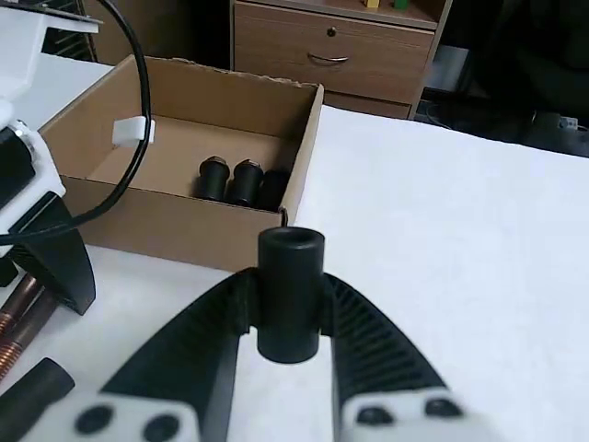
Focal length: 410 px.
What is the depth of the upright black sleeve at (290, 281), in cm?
12.7
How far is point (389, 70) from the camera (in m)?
1.08
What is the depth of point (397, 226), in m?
0.30
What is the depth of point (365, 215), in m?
0.30
